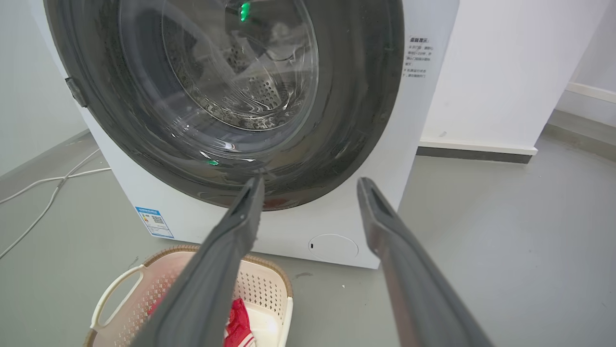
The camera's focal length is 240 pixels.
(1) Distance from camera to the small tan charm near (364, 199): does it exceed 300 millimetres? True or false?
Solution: I don't see a small tan charm.
(2) Find a laundry basket and give the pixel.
Solution: (263, 284)
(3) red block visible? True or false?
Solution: False
(4) Depth reading at the surface at (287, 60)? Use a full sentence.
Solution: The camera is separated from the surface at (287, 60) by 369 millimetres.
(5) Find the distance between the surface at (87, 155) and the camera. Use a full sentence.
Solution: From where the picture was taken, the surface at (87, 155) is about 1092 millimetres away.
